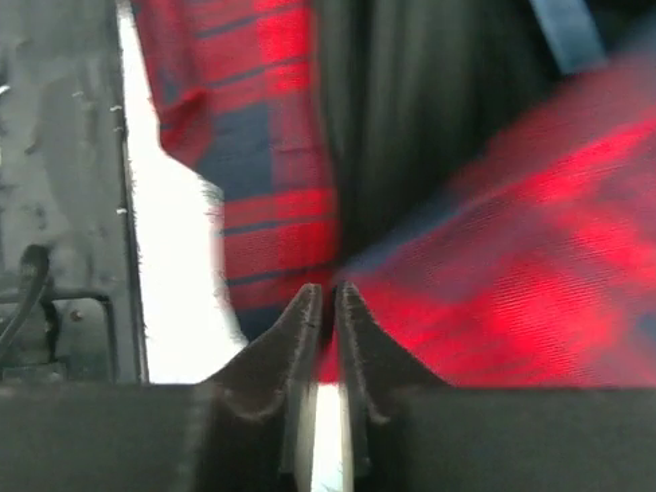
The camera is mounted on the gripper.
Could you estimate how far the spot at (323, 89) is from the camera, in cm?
The distance between the lens and the spot at (323, 89) is 20.0 cm.
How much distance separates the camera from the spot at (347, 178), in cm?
The distance between the lens and the spot at (347, 178) is 20.6 cm.
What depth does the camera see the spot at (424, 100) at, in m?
The distance from the camera to the spot at (424, 100) is 0.199 m.
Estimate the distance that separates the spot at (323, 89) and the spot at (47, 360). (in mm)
The spot at (47, 360) lies at a distance from the spot at (323, 89) of about 208 mm.
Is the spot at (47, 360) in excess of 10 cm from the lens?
yep
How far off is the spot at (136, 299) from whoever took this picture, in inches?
The range from the camera to the spot at (136, 299) is 11.3 in.
